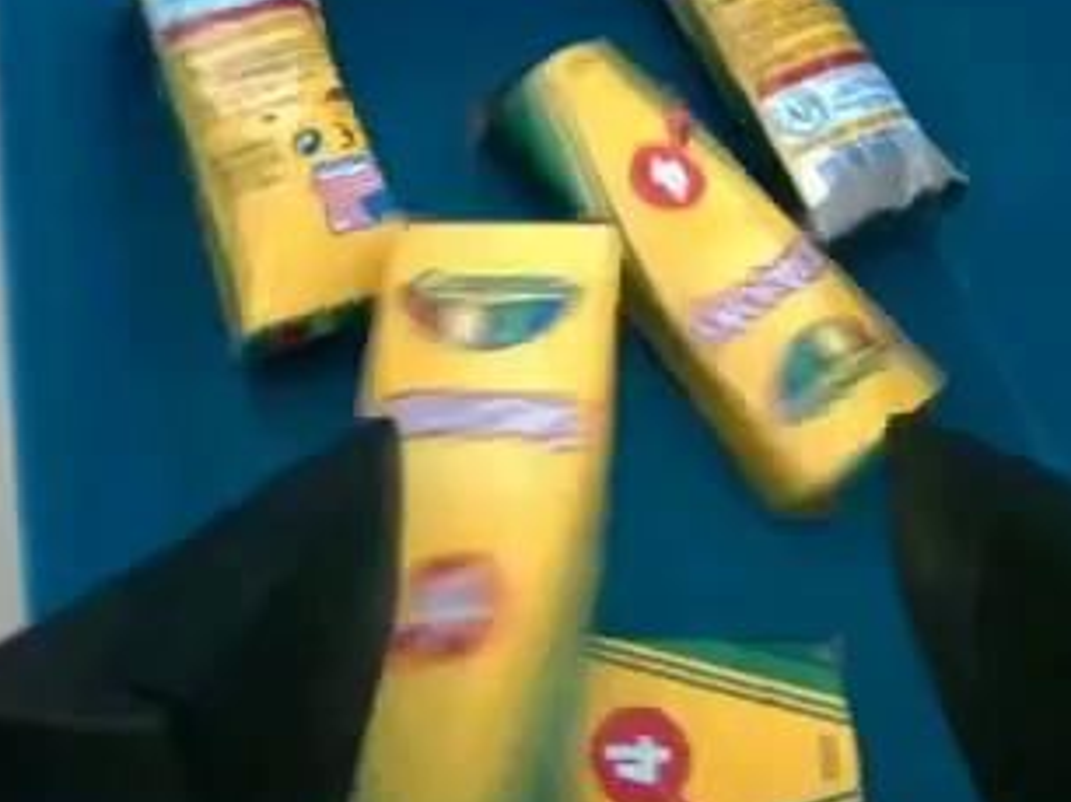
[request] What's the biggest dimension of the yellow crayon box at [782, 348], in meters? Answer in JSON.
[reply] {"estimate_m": 0.096}
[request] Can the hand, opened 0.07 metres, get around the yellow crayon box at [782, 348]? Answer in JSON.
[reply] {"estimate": true}
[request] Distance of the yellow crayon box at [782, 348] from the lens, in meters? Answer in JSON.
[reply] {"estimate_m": 0.206}
